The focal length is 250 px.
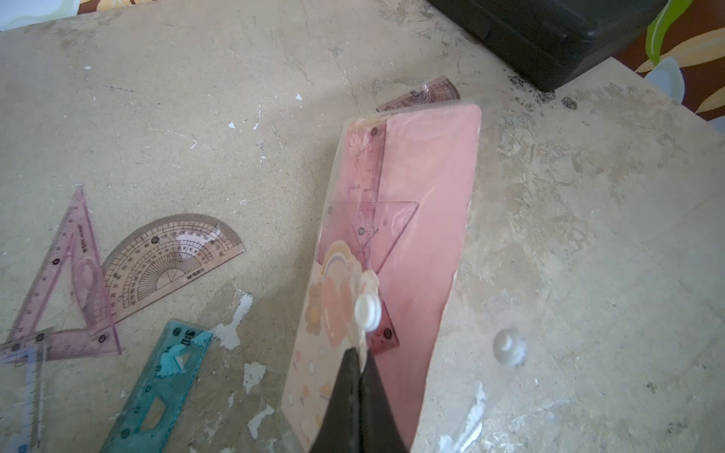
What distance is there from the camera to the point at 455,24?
347 millimetres

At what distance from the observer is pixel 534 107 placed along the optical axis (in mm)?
286

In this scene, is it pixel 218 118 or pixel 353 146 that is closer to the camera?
pixel 353 146

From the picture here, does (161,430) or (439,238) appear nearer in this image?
(439,238)

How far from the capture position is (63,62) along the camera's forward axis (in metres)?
0.256

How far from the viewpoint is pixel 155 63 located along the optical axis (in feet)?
0.871

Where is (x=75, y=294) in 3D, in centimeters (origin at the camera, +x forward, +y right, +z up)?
(16.5, -18.5, -4.4)

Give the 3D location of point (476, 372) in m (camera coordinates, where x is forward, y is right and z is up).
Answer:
(0.166, 0.077, -0.092)

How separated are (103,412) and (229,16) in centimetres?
38.0

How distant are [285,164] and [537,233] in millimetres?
224

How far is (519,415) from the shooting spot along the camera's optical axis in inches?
6.24

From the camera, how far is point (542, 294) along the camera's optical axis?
193mm

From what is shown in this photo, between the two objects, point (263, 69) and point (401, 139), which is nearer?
point (401, 139)

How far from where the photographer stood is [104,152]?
21.4 centimetres

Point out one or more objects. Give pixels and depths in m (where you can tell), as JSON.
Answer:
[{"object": "pink see-through ruler", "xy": [373, 173]}, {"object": "pink set square", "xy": [67, 274], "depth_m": 0.170}, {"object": "protractor", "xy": [173, 261], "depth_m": 0.179}, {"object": "teal ruler", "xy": [157, 392], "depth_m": 0.147}]

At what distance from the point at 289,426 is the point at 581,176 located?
0.315 metres

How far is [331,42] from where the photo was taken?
306mm

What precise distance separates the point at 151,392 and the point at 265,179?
5.87 inches
